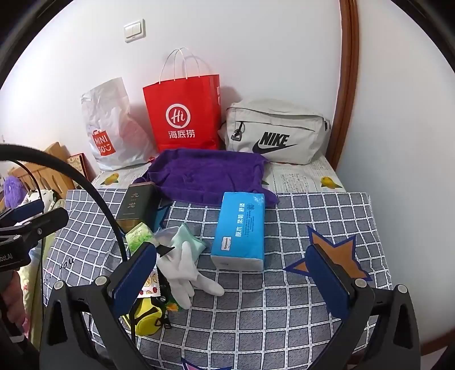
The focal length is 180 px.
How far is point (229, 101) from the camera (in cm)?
59.4
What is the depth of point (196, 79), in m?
0.42
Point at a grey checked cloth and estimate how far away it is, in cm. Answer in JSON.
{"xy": [270, 319], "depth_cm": 22.5}
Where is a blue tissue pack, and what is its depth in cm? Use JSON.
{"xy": [237, 247], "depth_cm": 28.1}
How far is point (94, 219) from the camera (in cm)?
39.1
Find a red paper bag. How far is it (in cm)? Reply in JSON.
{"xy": [184, 108], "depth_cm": 48.0}
